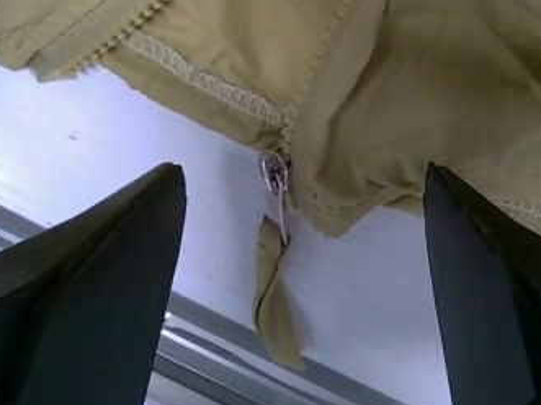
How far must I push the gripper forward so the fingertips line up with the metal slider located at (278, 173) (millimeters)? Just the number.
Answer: 11
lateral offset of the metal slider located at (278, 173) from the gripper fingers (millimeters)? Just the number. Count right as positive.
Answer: -7
